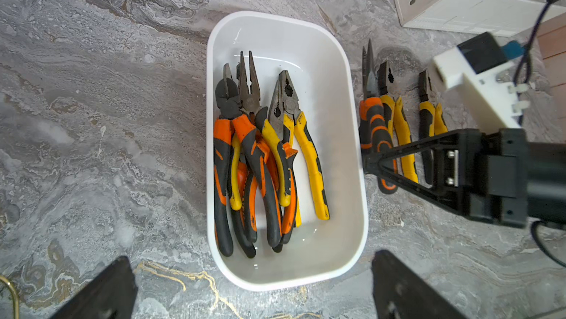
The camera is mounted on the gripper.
Right now, the pliers @ (374,135) is 9 in from the gripper tips.
